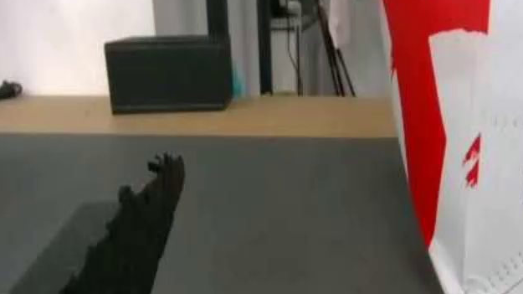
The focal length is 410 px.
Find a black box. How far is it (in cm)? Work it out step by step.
Position in the image: (157, 73)
Endpoints: (108, 76), (232, 71)
Apparent size = √((232 − 108)² + (76 − 71)²) = 124 px
Real size ≈ 21.2 cm
Depth = focal length × real size / apparent size = 410 × 21.2 / 124 = 70.1 cm
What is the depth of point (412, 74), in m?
0.24
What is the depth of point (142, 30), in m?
0.85
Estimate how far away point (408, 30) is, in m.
0.24
